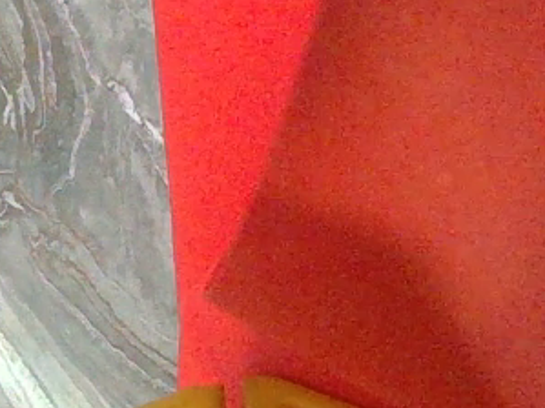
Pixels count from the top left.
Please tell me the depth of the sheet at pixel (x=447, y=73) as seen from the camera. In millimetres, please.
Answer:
64 millimetres
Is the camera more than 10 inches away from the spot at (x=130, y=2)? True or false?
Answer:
false
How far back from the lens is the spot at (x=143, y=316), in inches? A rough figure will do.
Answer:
5 inches
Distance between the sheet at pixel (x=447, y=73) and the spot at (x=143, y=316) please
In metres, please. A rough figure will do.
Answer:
0.08 metres
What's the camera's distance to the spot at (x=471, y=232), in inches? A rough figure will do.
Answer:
3 inches
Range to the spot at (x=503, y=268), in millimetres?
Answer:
65 millimetres
